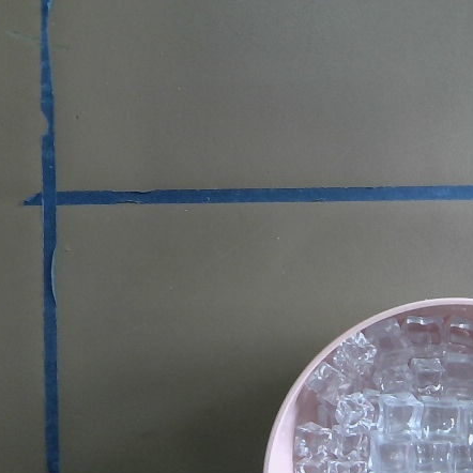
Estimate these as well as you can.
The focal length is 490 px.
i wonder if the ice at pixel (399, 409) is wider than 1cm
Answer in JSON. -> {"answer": true}
